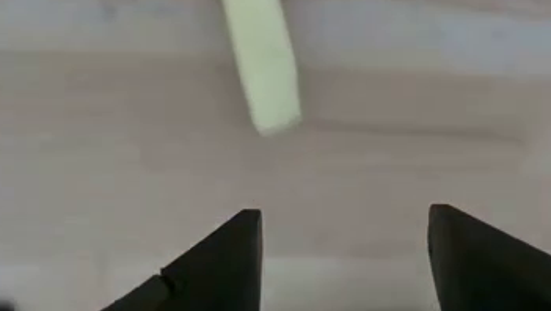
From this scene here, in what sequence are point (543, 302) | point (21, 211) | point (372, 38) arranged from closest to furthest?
point (543, 302) → point (372, 38) → point (21, 211)

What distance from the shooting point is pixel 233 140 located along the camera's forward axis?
208mm

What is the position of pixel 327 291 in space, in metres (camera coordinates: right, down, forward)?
(0.027, 0.069, 0.262)

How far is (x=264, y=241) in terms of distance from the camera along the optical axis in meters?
0.238

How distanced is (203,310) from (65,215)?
172 mm

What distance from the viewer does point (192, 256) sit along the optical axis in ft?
0.270

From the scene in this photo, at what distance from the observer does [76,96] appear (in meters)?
0.190

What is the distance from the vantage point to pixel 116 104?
19.4cm

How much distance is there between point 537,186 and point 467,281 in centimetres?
18.1

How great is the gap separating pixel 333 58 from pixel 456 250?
118 millimetres

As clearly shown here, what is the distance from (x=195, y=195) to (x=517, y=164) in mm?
147

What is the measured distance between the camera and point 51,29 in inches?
6.92

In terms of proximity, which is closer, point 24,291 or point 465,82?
point 465,82

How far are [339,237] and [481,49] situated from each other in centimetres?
10.6

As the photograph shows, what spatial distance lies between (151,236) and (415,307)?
14.7 cm

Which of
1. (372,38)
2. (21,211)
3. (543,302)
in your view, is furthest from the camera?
(21,211)

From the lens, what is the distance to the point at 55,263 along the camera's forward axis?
23.2 centimetres

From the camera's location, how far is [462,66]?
201 mm

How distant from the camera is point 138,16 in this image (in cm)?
17.6

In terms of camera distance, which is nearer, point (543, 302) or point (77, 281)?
point (543, 302)

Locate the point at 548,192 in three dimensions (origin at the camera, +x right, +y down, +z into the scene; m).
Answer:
(0.134, 0.018, 0.244)

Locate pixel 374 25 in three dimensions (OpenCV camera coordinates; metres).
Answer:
(0.037, -0.049, 0.188)

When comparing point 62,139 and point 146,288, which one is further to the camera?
point 62,139
